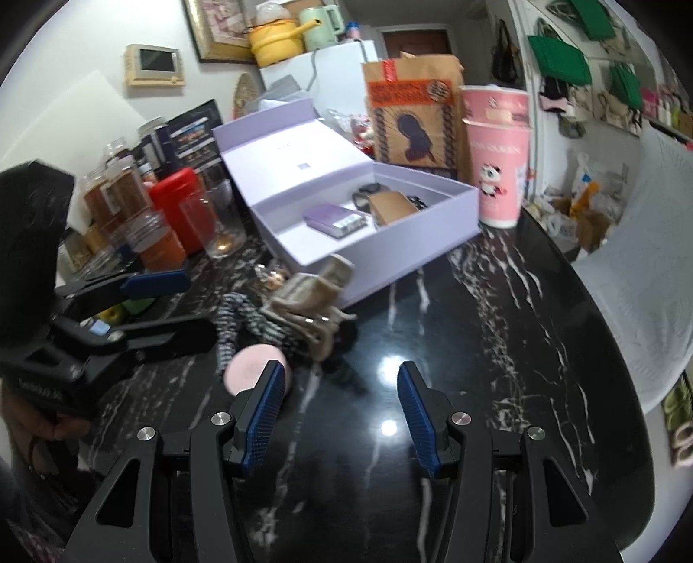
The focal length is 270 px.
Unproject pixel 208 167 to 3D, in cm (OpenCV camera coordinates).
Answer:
(-27.3, -26.5, 45.5)

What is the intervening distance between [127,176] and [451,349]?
495 millimetres

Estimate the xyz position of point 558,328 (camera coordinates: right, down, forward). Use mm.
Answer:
(182, 27, 167)

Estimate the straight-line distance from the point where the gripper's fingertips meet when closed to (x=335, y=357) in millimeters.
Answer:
78

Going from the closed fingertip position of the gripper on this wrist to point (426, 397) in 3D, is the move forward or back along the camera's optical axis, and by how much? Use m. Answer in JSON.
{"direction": "back", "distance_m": 0.041}

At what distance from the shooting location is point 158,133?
315 mm

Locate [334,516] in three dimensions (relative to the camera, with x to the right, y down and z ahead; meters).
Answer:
(-0.004, 0.128, 0.115)

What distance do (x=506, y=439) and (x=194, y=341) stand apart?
130 millimetres

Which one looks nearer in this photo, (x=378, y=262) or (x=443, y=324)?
(x=443, y=324)

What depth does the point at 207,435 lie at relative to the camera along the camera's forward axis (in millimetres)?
66

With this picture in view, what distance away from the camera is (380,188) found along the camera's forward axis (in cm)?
36.7

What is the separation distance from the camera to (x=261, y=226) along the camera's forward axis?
34.1 centimetres

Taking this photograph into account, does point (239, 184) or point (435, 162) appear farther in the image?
point (239, 184)

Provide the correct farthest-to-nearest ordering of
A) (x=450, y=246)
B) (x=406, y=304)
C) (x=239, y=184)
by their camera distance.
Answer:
(x=239, y=184) → (x=450, y=246) → (x=406, y=304)

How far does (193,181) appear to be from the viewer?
388mm

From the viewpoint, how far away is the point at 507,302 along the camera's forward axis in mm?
203

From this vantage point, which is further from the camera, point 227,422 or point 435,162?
point 435,162

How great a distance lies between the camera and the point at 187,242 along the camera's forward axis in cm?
41.8

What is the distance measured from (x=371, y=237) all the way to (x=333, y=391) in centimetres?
12.8

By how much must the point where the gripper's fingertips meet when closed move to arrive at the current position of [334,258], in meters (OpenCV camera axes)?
(-0.005, -0.060, 0.034)

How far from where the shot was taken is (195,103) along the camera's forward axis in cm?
61.2

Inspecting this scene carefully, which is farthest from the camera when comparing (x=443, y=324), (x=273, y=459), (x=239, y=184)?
(x=239, y=184)

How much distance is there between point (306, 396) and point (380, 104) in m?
0.42

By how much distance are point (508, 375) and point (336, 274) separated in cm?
13.9

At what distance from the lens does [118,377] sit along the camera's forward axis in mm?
72

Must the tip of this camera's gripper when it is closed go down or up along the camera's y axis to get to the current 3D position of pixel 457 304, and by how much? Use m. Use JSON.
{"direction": "up", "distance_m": 0.029}

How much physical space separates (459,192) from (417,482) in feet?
0.99
